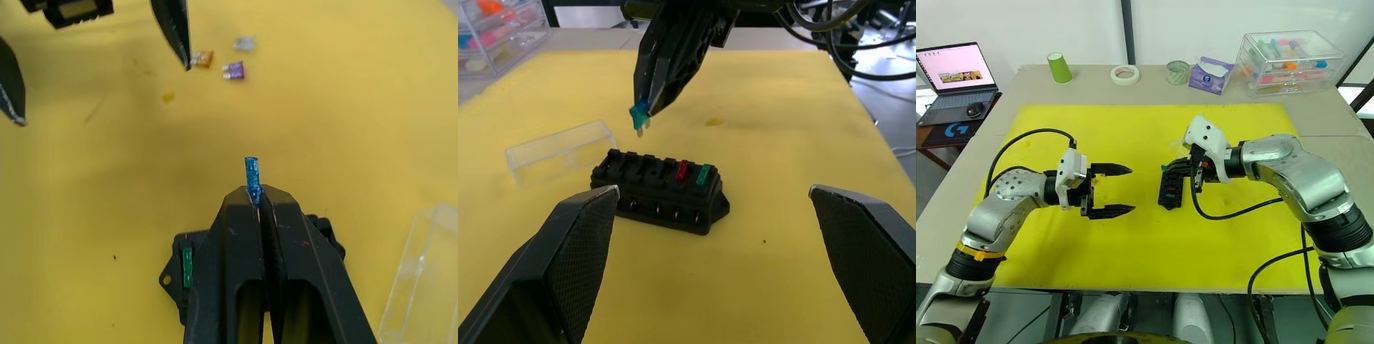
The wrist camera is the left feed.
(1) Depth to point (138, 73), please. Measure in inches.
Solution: 9.6 inches
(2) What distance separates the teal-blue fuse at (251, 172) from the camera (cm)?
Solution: 10.3 centimeters
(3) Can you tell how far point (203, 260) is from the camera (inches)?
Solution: 2.6 inches
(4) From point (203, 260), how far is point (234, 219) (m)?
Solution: 0.013 meters
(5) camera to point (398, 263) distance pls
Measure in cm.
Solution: 17.5 centimeters
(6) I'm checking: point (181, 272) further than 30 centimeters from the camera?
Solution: no
